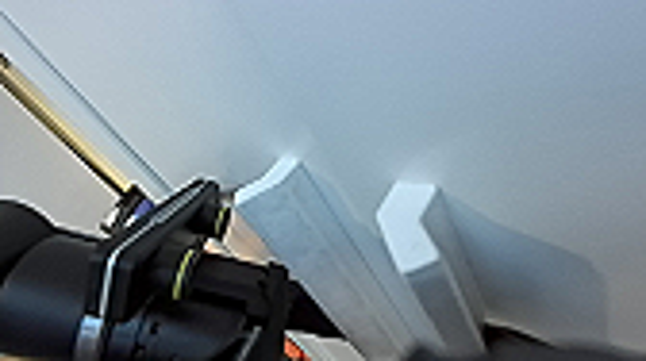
point (209, 309) camera depth (millimeters):
173
depth to point (205, 301) (millimeters):
176
point (186, 316) vs point (213, 213) nearer:
point (186, 316)
point (282, 312) depth (from camera) (millimeters):
180
3D distance between point (282, 312) and point (213, 213) (millimeters):
67
point (171, 312) camera distance (millimeters):
165
estimated depth of point (213, 309) (millimeters):
173
